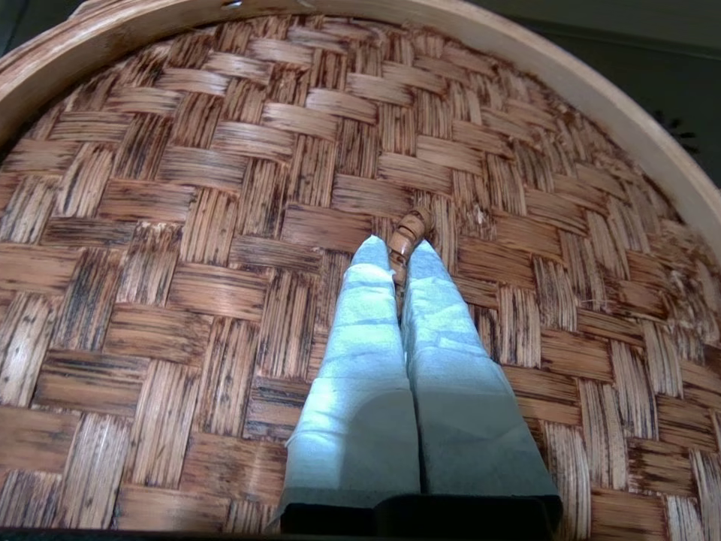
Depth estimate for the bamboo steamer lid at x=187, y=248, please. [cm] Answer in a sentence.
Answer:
Seen from the camera, the bamboo steamer lid at x=187, y=248 lies at a depth of 13 centimetres.
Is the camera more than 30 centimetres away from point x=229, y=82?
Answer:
no
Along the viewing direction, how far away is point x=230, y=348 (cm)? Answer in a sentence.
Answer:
The scene depth at point x=230, y=348 is 13 centimetres.
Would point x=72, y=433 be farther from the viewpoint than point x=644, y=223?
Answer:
no
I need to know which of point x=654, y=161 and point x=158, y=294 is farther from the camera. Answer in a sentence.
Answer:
In terms of distance to the camera, between point x=654, y=161 and point x=158, y=294 the larger belongs to point x=654, y=161.
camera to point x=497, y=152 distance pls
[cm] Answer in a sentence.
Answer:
Point x=497, y=152 lies at roughly 17 centimetres from the camera.
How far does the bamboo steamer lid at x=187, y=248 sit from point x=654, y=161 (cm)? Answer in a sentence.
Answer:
Going straight from point x=654, y=161 to the bamboo steamer lid at x=187, y=248 covers 16 centimetres.
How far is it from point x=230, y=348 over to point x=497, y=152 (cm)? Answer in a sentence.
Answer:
Going straight from point x=230, y=348 to point x=497, y=152 covers 11 centimetres.
